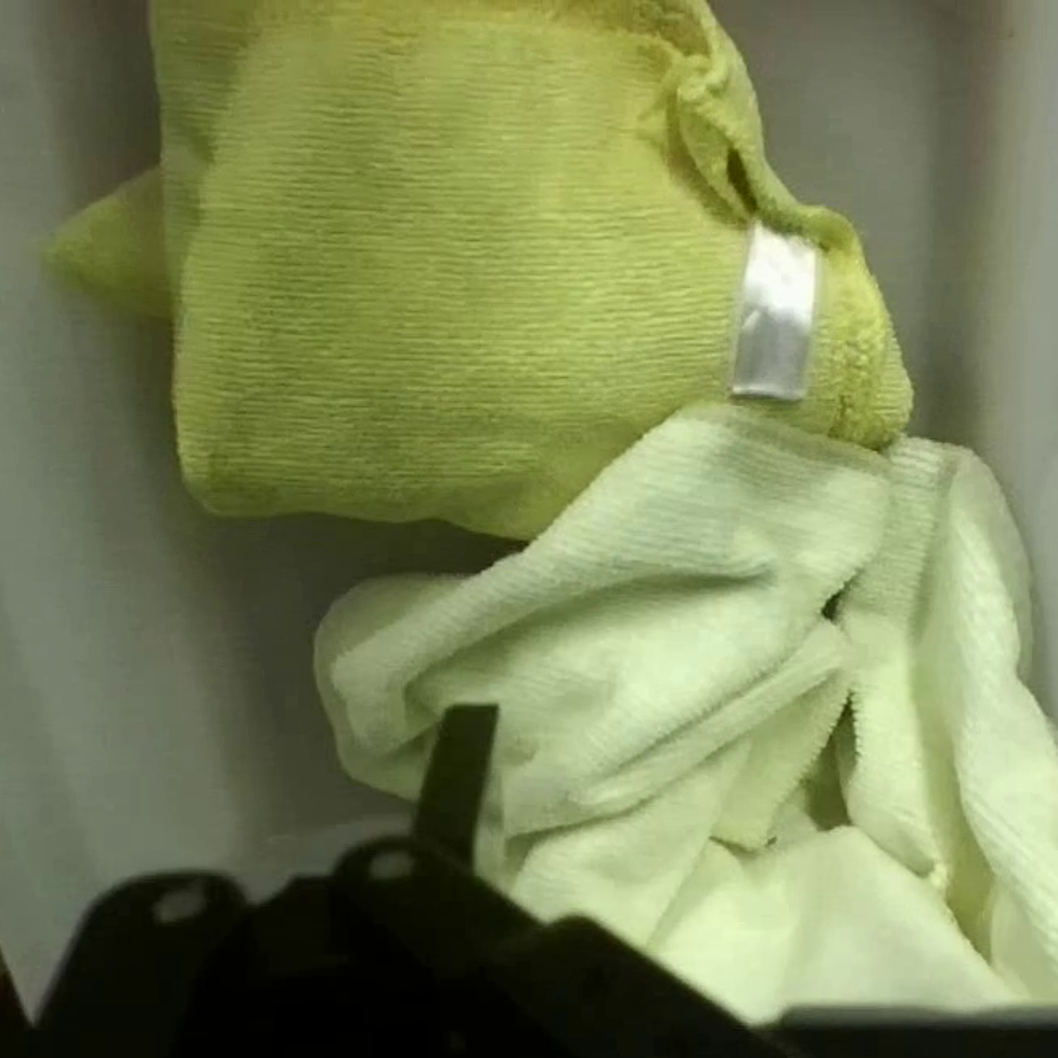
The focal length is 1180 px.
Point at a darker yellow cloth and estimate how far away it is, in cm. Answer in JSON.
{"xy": [466, 272], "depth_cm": 24.8}
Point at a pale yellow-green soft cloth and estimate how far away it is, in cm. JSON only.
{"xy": [690, 644], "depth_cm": 27.5}
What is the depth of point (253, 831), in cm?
36.8
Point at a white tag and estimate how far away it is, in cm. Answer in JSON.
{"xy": [776, 314], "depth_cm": 25.7}
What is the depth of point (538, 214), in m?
0.25
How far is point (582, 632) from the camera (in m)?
0.28
